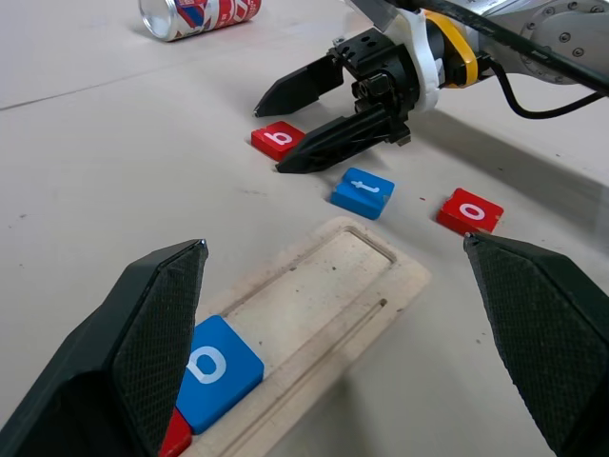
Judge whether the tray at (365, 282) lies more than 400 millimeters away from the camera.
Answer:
No.
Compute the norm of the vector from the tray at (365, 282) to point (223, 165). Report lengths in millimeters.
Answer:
124 millimeters.
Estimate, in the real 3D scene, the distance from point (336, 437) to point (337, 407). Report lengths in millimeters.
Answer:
11 millimeters.
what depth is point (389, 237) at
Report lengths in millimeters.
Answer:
218 millimeters.
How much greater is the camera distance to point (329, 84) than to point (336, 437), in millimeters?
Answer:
165 millimeters.
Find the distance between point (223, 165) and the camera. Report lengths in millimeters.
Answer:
249 millimeters.
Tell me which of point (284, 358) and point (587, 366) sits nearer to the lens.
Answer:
Point (587, 366).
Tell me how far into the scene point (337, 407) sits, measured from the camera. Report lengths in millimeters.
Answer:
143 millimeters.
